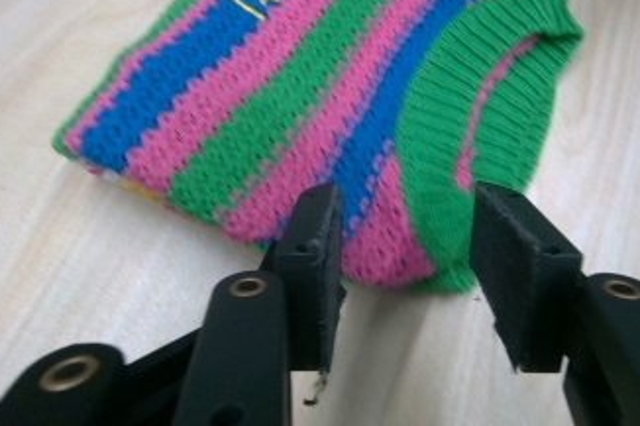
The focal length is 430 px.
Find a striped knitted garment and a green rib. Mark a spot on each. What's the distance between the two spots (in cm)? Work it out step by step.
Striped knitted garment: pixel (354, 69), depth ≈ 14.0 cm
Green rib: pixel (216, 173), depth ≈ 12.0 cm
Difference in the image plane ≈ 5.2 cm
Depth difference = 14.0 - 12.0 = 2.0 cm
Total distance = sqrt(difference in the image plane^2 + depth difference^2) = sqrt(5.2^2 + 2.0^2) = 5.6 cm
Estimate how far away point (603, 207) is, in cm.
14.8
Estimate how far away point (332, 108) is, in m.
0.133
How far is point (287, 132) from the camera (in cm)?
12.8
